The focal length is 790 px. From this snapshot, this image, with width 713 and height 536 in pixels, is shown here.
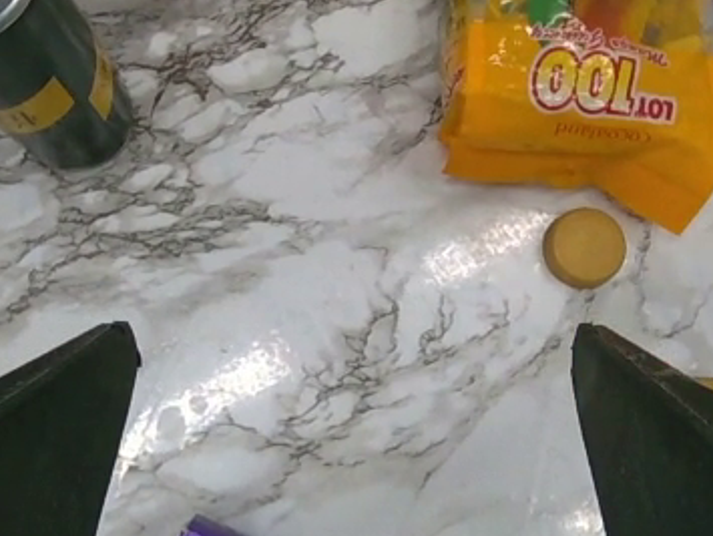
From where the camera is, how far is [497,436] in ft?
1.235

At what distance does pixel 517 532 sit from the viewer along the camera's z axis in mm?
368

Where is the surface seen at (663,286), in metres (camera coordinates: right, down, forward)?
(0.157, 0.009, 0.397)

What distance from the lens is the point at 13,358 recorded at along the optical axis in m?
0.371

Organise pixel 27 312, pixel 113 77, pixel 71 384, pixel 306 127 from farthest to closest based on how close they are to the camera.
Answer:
1. pixel 306 127
2. pixel 27 312
3. pixel 113 77
4. pixel 71 384

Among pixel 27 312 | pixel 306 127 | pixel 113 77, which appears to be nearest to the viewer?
pixel 113 77

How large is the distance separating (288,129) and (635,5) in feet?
0.586

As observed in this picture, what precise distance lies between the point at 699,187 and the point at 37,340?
317 millimetres

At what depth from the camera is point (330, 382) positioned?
377 millimetres

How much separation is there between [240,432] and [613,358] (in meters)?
0.271

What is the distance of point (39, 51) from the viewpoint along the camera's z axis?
0.279 meters

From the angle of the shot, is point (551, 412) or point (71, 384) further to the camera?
point (551, 412)

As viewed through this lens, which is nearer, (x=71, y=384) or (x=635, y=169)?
(x=71, y=384)

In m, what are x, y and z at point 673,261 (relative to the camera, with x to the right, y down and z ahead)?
(0.164, -0.003, 0.400)

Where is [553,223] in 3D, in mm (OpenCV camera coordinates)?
(99, -22, 393)

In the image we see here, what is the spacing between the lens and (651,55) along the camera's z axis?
351mm

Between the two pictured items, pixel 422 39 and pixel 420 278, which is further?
pixel 422 39

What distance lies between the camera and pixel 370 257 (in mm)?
391

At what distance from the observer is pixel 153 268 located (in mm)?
384

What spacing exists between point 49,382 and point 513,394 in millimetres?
295

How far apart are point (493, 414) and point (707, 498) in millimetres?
295

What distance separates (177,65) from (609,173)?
225 millimetres

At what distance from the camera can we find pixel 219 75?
1.333 ft
